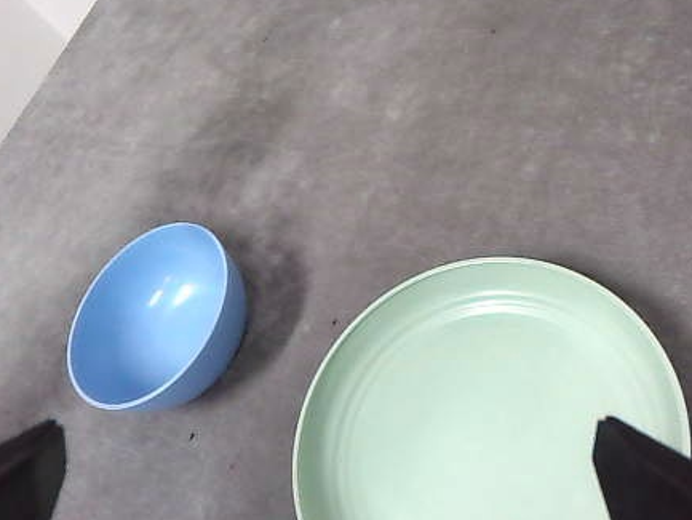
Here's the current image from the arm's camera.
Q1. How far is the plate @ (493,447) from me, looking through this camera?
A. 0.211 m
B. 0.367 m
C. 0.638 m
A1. B. 0.367 m

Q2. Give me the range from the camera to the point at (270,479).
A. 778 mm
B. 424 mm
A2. B. 424 mm

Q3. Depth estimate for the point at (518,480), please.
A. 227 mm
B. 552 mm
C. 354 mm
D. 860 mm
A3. C. 354 mm

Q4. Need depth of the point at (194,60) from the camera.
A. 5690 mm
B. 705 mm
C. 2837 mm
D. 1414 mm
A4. B. 705 mm

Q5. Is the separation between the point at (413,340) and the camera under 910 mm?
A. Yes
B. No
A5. A. Yes

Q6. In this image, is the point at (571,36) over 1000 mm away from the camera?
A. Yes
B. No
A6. B. No

